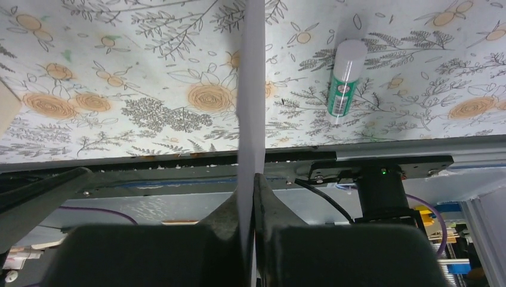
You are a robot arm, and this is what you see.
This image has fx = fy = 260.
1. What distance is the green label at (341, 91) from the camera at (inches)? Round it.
About 8 in
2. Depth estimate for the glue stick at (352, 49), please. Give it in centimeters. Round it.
About 17 cm
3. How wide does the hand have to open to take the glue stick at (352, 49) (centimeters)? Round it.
About 2 cm
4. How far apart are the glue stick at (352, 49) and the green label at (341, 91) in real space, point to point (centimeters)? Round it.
About 3 cm
